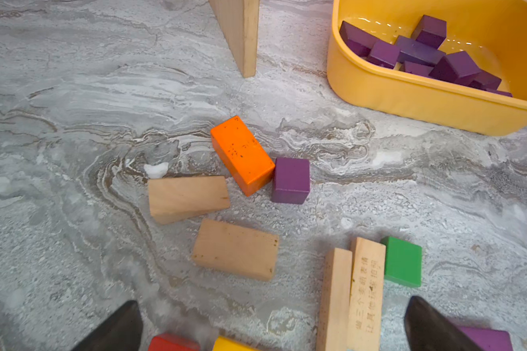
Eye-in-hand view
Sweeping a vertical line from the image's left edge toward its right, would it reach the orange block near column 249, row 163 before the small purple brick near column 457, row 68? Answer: yes
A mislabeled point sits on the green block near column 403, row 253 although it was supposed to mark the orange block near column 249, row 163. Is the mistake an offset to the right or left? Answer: right
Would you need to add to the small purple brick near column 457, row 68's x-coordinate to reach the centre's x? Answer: no
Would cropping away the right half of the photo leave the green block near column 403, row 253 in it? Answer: no
